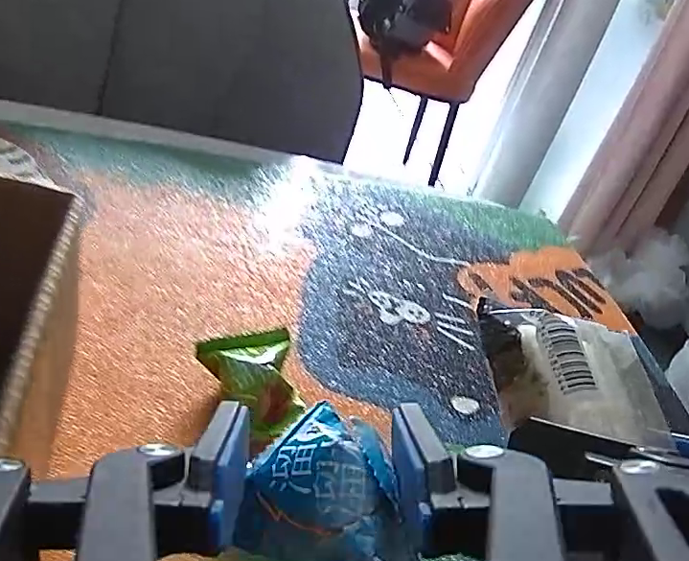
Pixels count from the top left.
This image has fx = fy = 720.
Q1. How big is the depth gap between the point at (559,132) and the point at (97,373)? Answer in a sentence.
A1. Along the optical axis, the point at (559,132) is offset behind the point at (97,373) by 170 centimetres.

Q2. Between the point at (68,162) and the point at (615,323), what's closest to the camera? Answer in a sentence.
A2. Of the point at (615,323) and the point at (68,162), the one nearer the lens is the point at (68,162).

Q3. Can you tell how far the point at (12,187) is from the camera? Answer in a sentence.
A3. The point at (12,187) has a depth from the camera of 23 centimetres.

